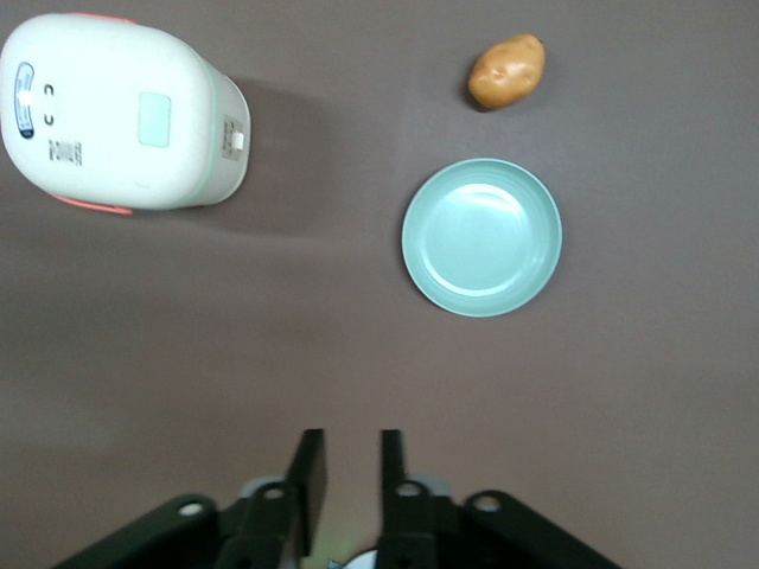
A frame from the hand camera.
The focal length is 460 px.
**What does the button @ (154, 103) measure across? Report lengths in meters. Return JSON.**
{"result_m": 0.027}

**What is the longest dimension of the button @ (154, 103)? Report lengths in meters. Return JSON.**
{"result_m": 0.044}

